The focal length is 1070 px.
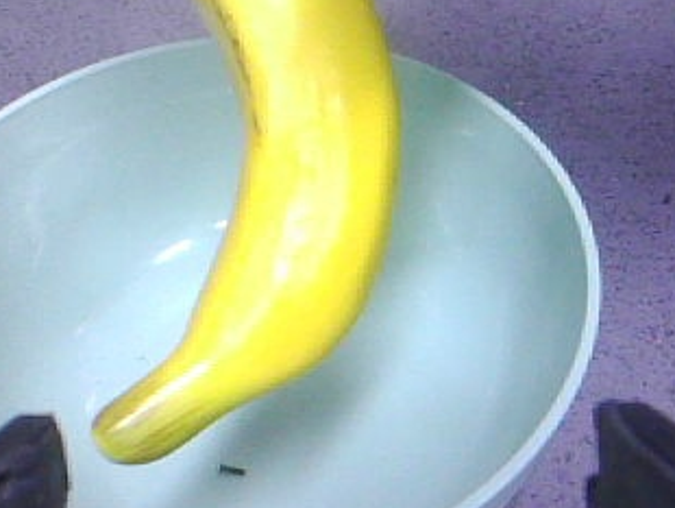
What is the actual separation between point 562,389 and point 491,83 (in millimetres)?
255

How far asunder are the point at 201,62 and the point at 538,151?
12.0cm

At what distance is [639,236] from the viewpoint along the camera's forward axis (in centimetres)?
42.4

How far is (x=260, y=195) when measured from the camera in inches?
9.57

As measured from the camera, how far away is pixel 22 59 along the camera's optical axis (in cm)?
49.6

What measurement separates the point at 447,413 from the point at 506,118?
92 mm

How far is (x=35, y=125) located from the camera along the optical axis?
13.27 inches

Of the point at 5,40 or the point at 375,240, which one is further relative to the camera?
the point at 5,40

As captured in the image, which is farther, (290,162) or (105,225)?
(105,225)

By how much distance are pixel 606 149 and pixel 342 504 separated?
0.696 ft

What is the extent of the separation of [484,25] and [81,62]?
193mm

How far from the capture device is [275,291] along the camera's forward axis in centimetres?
24.3

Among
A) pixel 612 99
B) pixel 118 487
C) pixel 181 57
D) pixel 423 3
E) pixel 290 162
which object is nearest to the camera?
pixel 290 162

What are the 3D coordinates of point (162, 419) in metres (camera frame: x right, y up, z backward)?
(-0.041, -0.039, -0.251)

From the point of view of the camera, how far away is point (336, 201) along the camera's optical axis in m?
0.240

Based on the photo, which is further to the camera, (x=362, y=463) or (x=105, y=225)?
(x=105, y=225)

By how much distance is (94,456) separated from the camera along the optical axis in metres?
0.332

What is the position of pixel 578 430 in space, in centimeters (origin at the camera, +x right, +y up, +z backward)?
(8.0, -5.9, -36.0)

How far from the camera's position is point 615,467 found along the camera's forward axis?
4.28 inches

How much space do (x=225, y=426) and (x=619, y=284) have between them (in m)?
0.160

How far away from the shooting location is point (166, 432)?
0.829 feet

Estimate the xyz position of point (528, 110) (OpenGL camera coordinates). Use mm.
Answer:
(84, 64, -476)

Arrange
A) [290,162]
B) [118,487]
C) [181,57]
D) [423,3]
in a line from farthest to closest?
[423,3]
[181,57]
[118,487]
[290,162]
